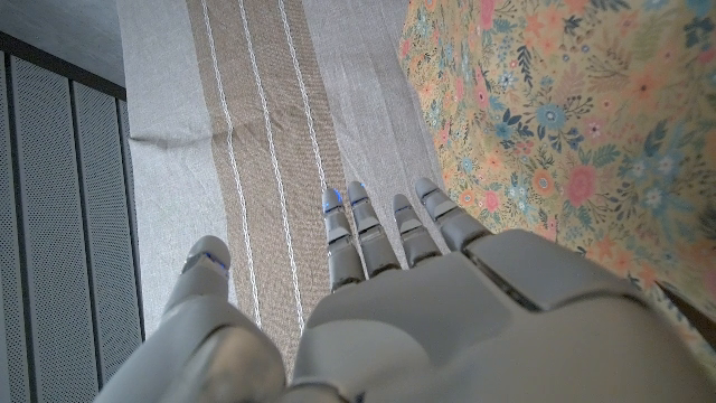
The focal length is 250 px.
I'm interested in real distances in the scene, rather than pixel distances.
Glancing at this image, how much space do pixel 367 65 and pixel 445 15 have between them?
0.357m

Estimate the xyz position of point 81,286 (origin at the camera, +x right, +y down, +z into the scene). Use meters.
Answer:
(-1.170, 0.311, 1.074)

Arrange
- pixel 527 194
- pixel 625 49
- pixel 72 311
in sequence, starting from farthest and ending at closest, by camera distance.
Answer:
1. pixel 72 311
2. pixel 527 194
3. pixel 625 49

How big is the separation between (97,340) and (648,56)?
1680 mm

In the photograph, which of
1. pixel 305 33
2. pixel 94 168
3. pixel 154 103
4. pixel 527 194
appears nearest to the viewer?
pixel 527 194

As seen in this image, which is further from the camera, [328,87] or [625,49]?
[328,87]

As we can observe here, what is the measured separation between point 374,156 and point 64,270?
137.4 centimetres

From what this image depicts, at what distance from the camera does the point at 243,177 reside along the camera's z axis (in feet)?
2.077

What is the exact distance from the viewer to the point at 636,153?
0.373 ft

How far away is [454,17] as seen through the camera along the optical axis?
0.778ft

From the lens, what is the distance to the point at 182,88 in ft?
2.270

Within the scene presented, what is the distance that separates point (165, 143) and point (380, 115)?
59.1cm

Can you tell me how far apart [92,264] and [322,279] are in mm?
1231

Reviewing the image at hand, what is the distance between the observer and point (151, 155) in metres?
0.683

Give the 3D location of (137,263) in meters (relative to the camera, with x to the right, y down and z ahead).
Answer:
(-1.121, 0.268, 1.295)

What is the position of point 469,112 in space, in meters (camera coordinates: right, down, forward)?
(0.117, -0.087, 0.249)

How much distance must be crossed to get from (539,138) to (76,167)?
170.2 cm

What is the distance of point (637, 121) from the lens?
113mm

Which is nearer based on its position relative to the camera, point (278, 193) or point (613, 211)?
point (613, 211)

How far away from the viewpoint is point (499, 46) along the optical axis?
164 millimetres

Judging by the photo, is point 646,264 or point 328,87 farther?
point 328,87

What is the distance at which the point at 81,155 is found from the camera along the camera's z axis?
116.6cm

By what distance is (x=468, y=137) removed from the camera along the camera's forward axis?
0.271 metres
